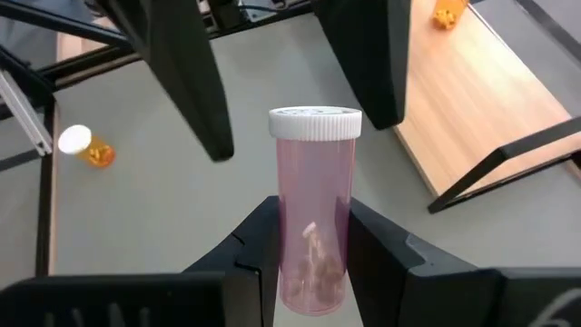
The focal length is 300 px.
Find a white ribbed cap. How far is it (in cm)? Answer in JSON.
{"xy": [297, 123], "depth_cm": 7.7}
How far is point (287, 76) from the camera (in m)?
0.495
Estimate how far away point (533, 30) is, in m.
1.494
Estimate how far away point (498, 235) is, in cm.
35.6
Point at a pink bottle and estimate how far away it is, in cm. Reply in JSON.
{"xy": [315, 132], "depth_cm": 7.6}
